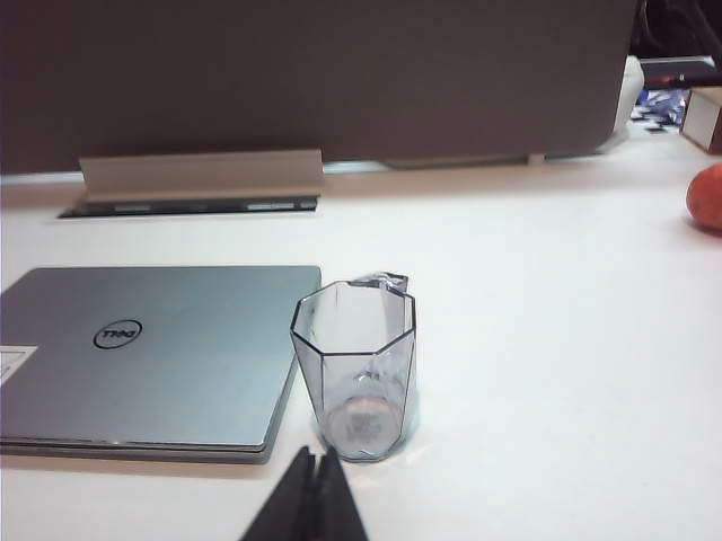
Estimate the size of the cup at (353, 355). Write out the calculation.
Physical span ≈ 12.1 cm
Opposite edges: (353, 281), (353, 460)
Apparent span = 460 − 281 = 179 px
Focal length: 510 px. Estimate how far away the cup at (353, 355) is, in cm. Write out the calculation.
Distance from the camera = focal length × physical span / apparent span = 510 × 12.1 / 179 = 34.5 cm
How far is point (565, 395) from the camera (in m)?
0.387
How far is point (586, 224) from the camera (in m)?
0.611
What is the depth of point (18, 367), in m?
0.422
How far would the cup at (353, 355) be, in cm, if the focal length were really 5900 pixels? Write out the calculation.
Distance from the camera = focal length × physical span / apparent span = 5900 × 12.1 / 179 = 398.8 cm
